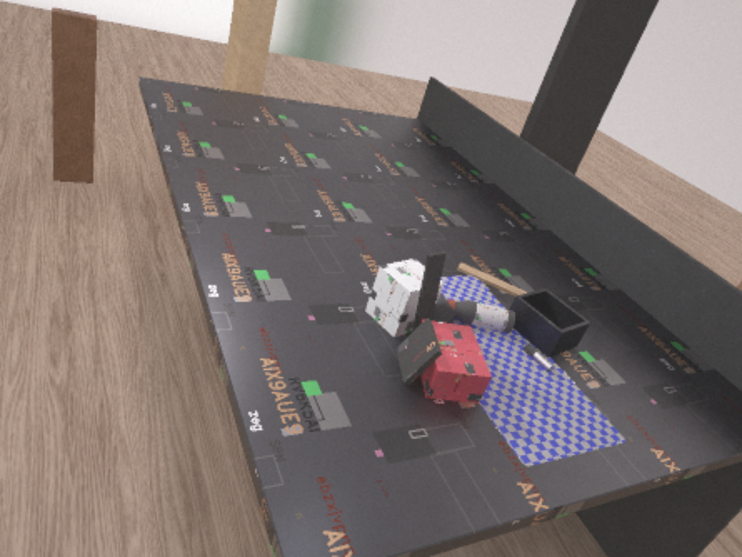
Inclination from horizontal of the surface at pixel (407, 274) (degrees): 0
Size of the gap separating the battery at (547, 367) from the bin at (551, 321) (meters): 0.024
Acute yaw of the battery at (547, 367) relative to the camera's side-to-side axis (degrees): 56
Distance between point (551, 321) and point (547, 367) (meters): 0.169
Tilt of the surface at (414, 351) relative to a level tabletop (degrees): 66
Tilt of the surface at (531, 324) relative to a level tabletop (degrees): 90
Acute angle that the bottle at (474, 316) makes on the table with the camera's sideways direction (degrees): 2
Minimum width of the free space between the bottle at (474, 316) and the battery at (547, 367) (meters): 0.040
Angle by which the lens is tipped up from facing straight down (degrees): 59
